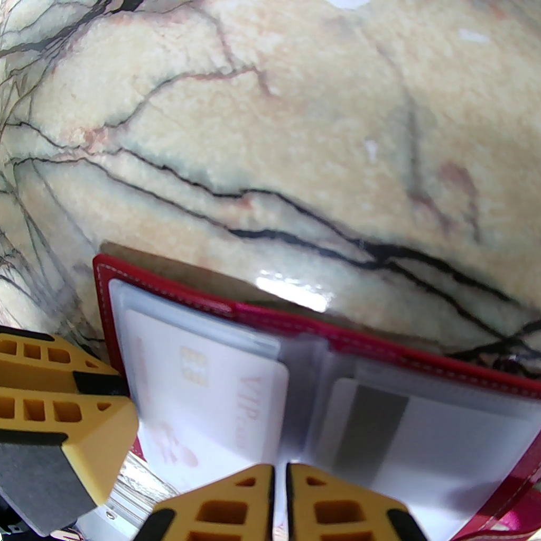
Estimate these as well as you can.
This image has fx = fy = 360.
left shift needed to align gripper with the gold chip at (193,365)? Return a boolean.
true

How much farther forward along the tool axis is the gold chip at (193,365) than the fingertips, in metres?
Roughly 0.015 metres.

